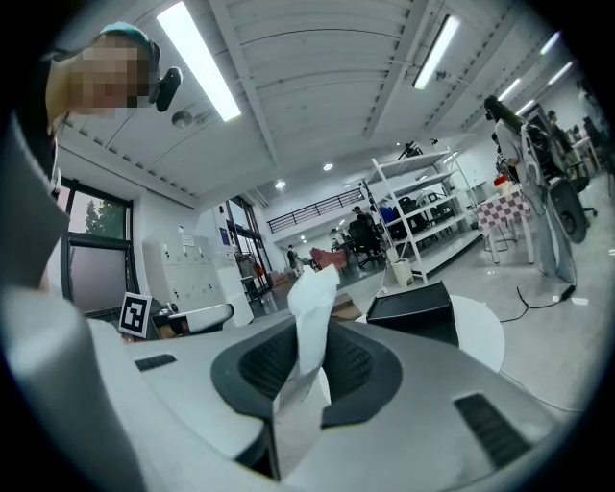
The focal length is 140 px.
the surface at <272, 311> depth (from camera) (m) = 2.54
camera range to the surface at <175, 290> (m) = 1.24
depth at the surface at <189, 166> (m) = 1.80
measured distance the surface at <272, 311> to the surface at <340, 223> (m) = 3.70
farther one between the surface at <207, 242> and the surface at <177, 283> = surface at <207, 242>
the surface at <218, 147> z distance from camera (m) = 1.76
